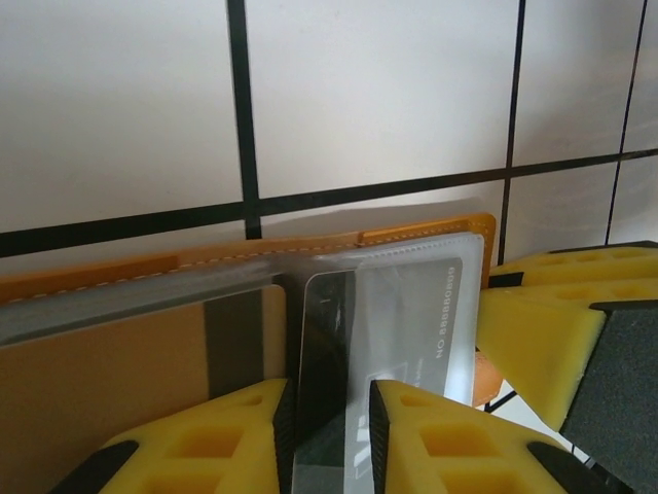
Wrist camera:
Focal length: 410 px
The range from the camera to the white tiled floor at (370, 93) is 101 millimetres.
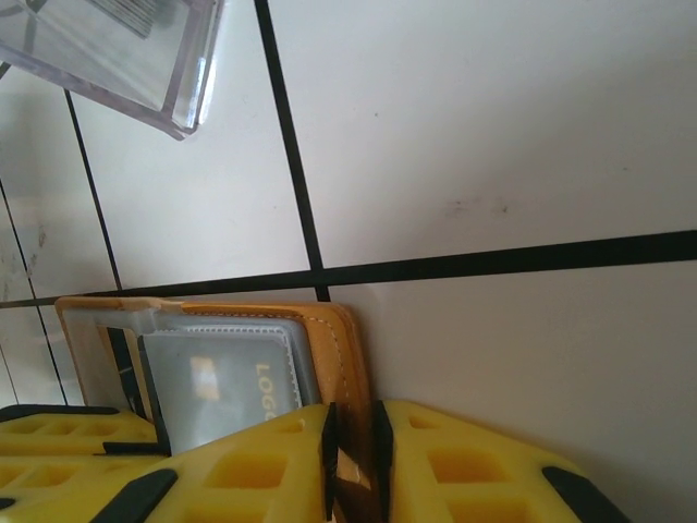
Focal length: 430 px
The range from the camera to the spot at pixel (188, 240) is 123 millimetres.
